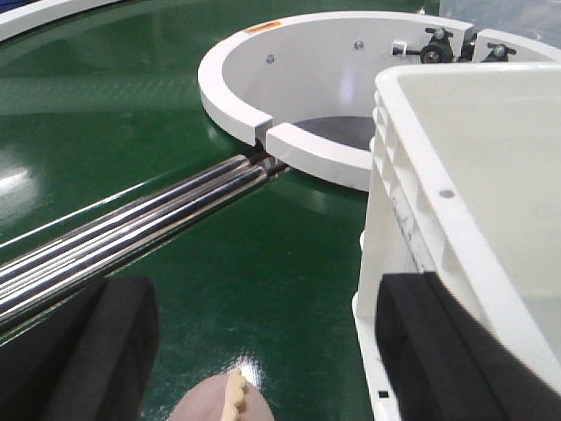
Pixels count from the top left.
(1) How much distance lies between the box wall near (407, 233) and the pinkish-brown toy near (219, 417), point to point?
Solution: I get 15.6 cm.
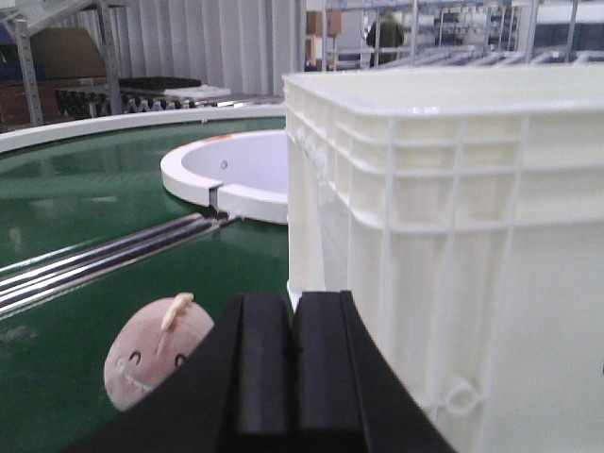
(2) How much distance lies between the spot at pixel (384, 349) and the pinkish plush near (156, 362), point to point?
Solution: I get 16.2 cm.
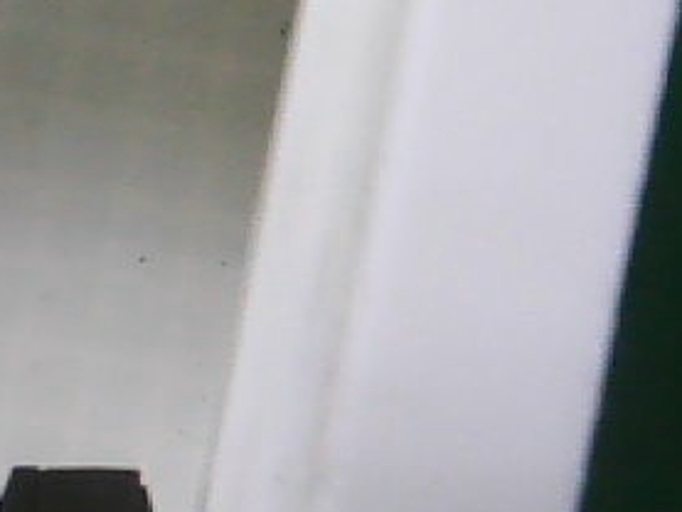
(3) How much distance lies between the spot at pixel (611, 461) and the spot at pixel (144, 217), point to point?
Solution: I get 12.4 cm.
